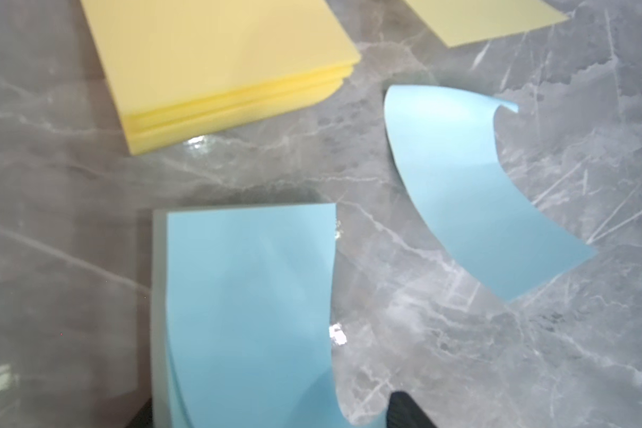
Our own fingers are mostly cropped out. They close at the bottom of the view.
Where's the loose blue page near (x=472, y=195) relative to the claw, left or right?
Hmm, right.

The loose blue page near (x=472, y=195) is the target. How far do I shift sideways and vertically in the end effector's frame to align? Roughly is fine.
Move the gripper 7 cm right and 3 cm up.

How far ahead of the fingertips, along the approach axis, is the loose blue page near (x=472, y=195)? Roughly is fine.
It's 6 cm.

